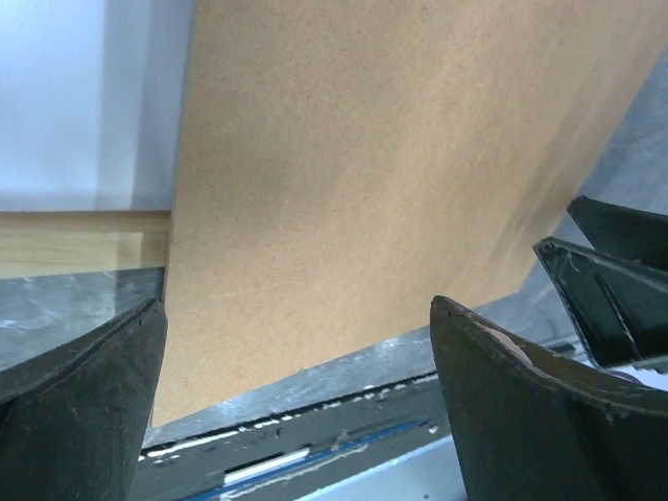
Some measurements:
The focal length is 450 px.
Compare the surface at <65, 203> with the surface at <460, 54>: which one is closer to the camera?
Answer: The surface at <65, 203>.
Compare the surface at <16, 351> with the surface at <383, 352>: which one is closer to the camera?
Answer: The surface at <16, 351>.
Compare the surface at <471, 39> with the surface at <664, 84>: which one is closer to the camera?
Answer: The surface at <471, 39>.
